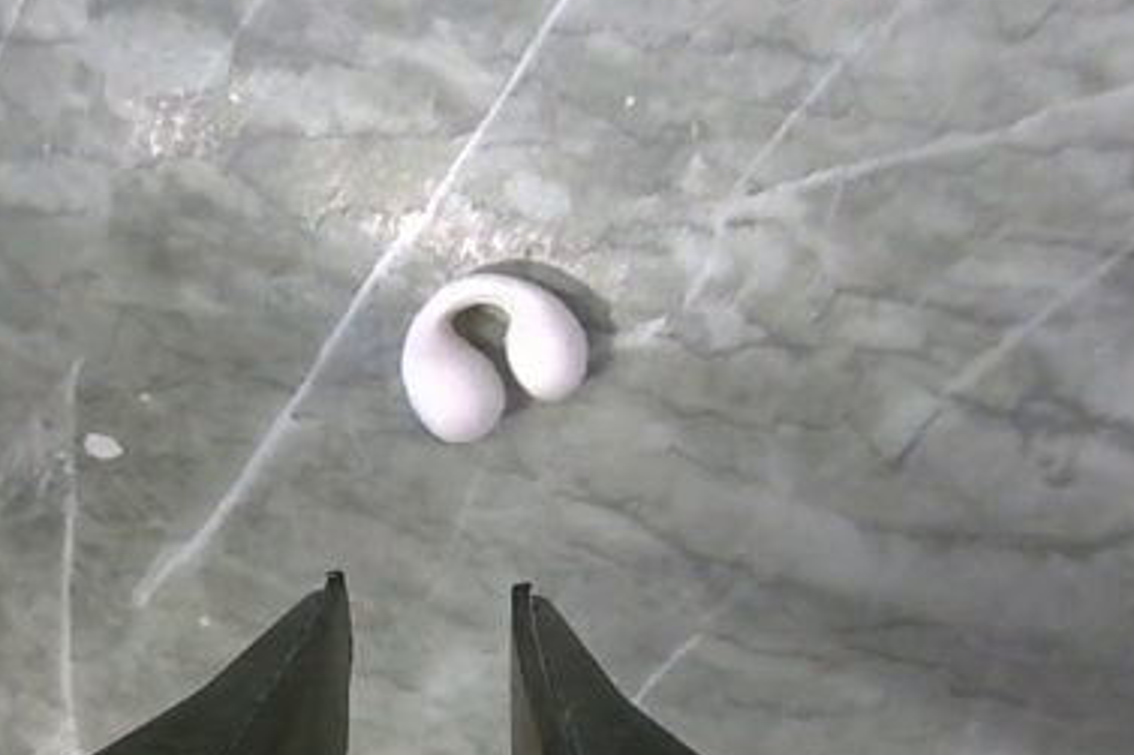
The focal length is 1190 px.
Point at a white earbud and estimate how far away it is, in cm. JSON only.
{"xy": [455, 389], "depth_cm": 18.2}
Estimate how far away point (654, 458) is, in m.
0.180
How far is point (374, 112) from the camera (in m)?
0.178
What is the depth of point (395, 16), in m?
0.172
